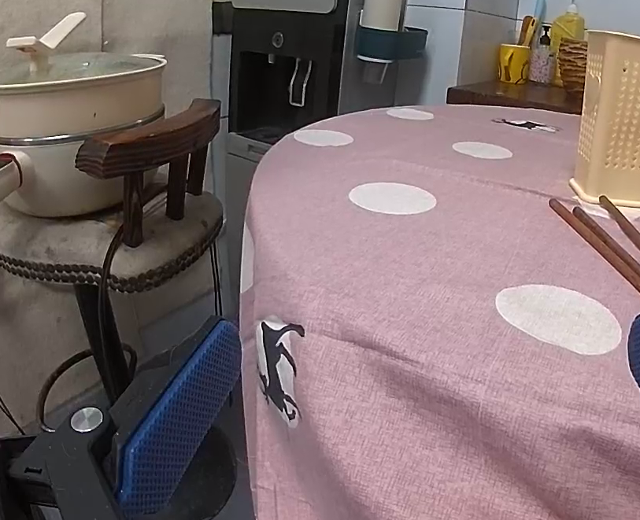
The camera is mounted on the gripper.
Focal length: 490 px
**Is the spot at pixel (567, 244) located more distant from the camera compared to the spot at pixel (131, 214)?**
No.

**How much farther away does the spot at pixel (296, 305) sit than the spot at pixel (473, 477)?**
It's 3.3 in farther away.

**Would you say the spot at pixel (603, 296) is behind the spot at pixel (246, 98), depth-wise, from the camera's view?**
No.

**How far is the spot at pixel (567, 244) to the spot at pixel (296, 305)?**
7.6 in

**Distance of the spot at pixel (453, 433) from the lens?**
7.5 in or so.

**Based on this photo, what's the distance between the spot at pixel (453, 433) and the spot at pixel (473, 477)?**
They're about 0.8 in apart.

